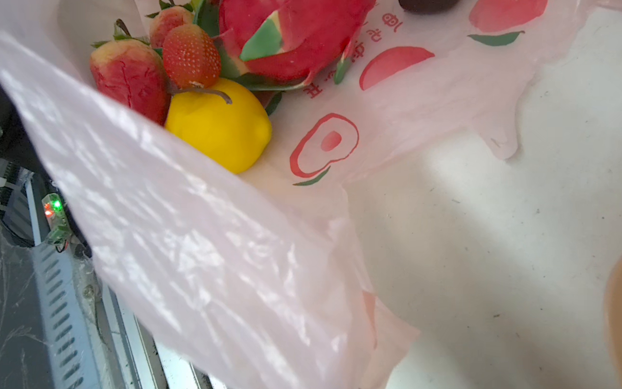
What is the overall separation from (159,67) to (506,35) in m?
0.255

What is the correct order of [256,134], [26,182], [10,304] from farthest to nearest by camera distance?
1. [26,182]
2. [10,304]
3. [256,134]

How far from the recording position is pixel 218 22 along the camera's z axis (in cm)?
23.8

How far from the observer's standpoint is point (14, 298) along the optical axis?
31.4 centimetres

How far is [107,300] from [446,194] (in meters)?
0.283

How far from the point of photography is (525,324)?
16.9 cm

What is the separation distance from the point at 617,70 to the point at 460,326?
0.192 metres

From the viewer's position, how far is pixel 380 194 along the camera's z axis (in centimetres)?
22.9

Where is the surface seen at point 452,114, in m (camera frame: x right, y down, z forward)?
(0.105, -0.054, 0.234)

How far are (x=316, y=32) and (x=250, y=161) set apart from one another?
9.9cm

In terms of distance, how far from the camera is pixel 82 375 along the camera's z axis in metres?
0.260

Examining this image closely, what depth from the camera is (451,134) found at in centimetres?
22.8

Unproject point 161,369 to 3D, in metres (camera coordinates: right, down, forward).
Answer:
(-0.113, 0.125, 0.246)

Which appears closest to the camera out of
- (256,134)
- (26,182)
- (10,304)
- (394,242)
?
(394,242)

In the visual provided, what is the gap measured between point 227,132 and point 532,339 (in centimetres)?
22.9

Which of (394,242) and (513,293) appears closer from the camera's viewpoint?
(513,293)

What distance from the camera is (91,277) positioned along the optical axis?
29.1 cm

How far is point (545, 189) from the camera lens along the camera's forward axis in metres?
0.193

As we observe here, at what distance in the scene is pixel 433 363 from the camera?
0.579 ft

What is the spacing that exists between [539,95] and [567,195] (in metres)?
0.071

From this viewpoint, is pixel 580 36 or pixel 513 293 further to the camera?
pixel 580 36

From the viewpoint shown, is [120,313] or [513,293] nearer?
[513,293]

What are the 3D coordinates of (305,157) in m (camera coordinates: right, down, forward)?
(-0.003, -0.027, 0.262)
